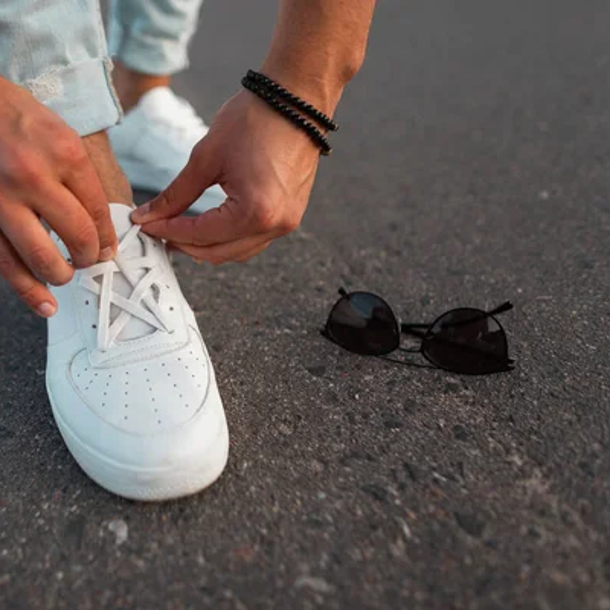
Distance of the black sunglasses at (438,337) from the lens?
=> ~0.707 meters
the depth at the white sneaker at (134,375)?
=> ~0.651 meters
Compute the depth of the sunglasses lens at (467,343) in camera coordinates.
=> ~0.698 meters
